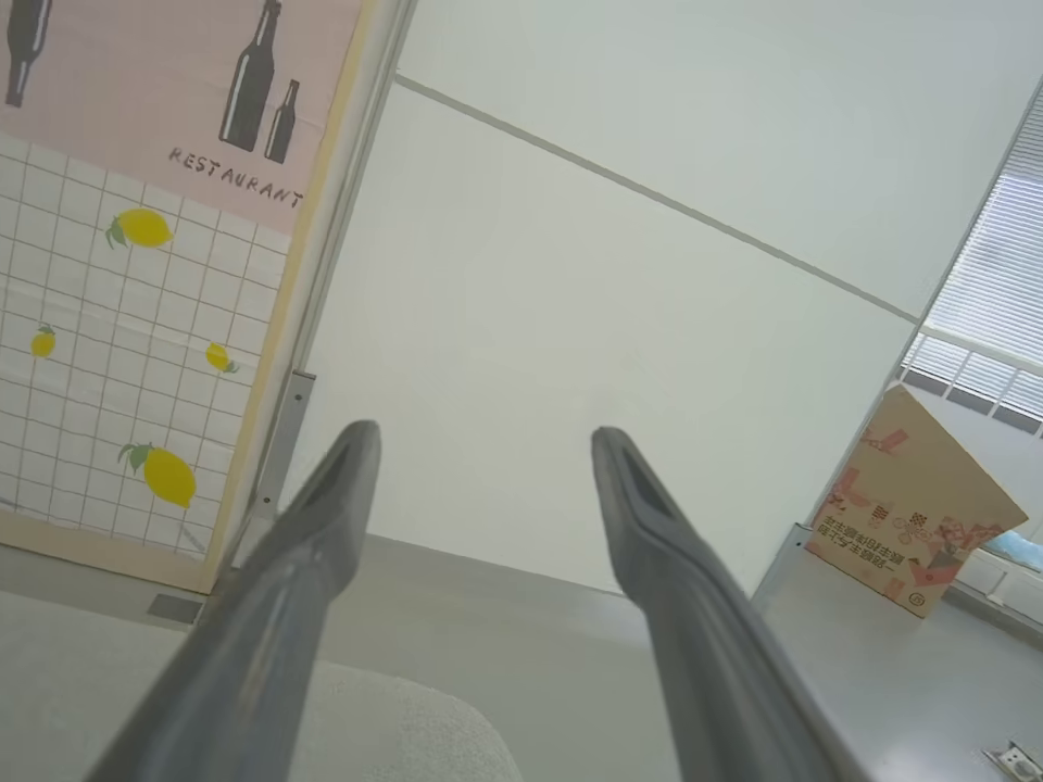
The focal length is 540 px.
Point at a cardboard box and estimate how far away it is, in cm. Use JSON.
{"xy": [912, 511], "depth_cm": 192.1}
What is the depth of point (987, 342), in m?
2.264
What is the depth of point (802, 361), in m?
1.099
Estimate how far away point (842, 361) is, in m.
1.110
